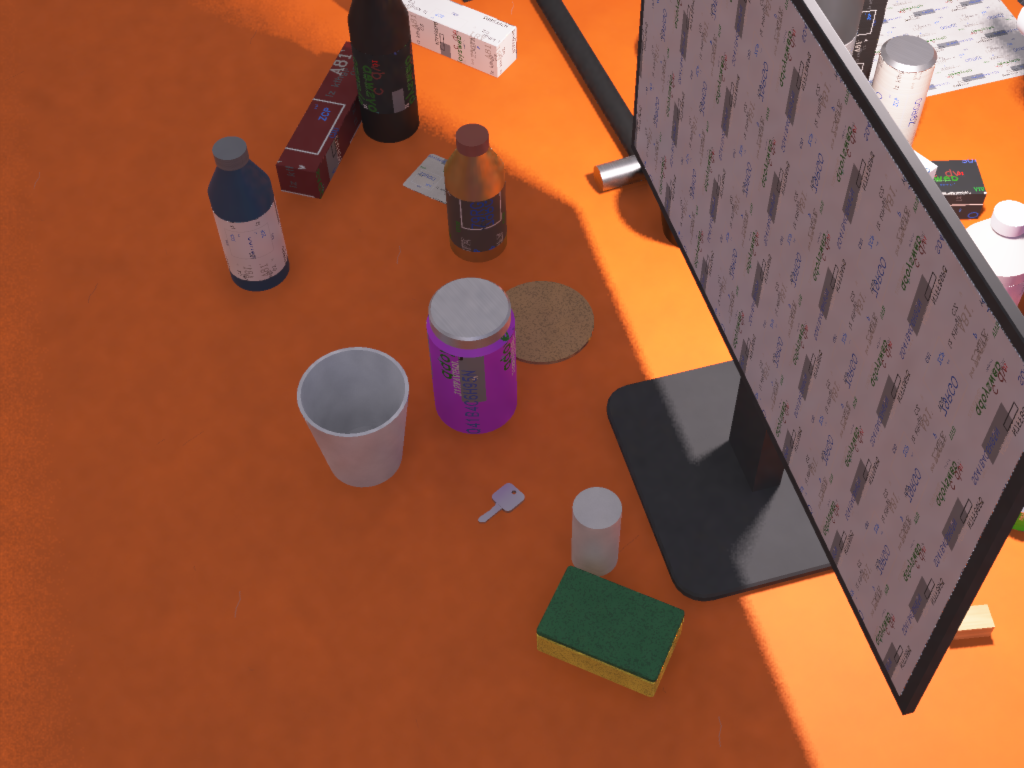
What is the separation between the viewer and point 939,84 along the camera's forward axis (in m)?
1.446

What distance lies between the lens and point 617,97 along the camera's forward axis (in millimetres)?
1407

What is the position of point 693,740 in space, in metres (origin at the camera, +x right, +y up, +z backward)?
(0.136, -0.267, -1.012)

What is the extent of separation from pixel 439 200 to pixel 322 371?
0.303 metres

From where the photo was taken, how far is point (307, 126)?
4.500 ft

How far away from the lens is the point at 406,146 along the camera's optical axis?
55.33 inches

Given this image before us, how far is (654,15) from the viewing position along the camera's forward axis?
1063 millimetres

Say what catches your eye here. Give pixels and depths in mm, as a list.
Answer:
- bottle (247, 218): 1211 mm
- cup (353, 407): 1168 mm

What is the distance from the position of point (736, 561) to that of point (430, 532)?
0.253 metres

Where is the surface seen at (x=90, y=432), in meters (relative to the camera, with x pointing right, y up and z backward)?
(-0.373, -0.043, -1.194)

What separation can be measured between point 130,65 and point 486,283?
2.019ft

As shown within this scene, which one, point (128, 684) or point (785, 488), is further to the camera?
point (785, 488)

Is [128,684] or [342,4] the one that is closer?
[128,684]

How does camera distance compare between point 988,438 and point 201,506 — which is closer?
point 988,438

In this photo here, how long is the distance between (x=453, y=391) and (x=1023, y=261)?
0.499 m

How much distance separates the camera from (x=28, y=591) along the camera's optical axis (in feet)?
3.607

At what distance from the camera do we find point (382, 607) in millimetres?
1084

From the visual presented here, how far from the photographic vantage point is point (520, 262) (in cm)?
130.5
